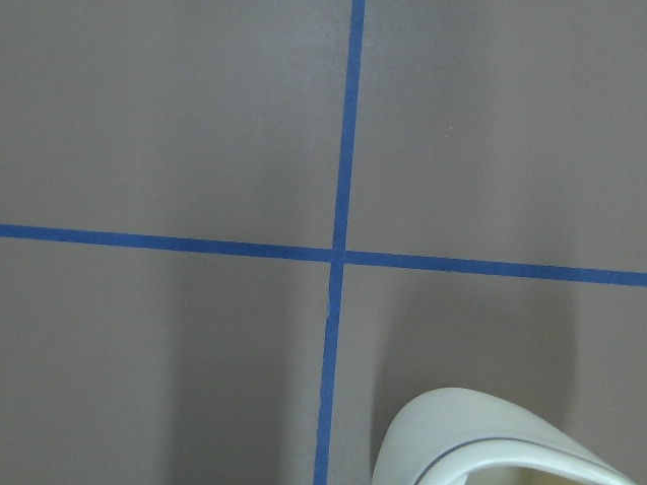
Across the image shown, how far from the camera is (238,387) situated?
0.357m

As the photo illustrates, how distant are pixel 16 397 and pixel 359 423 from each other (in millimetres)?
266

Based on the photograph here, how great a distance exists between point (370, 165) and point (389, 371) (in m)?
0.157

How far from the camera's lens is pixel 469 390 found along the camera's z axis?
13.68 inches

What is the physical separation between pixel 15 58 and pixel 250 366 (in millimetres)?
310

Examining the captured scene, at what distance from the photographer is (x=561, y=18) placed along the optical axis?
1.176 ft

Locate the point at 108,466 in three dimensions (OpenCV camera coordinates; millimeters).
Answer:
(-165, 171, 359)

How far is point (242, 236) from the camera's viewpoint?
362 millimetres

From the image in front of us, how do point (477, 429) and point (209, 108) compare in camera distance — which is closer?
point (477, 429)

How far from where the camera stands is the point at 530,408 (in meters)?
0.347

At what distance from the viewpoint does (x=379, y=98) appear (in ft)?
1.187

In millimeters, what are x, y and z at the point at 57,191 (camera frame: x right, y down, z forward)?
(-209, -40, 369)

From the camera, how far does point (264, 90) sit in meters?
0.366

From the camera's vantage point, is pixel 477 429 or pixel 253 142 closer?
pixel 477 429

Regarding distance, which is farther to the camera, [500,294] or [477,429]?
[500,294]

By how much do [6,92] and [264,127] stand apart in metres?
0.211

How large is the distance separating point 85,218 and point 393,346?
25.8cm

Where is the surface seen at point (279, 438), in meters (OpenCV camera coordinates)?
(-0.033, 0.148, 0.354)

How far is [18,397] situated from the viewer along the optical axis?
36.4 cm

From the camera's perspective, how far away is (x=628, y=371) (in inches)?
13.62

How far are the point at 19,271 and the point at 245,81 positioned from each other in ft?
0.759
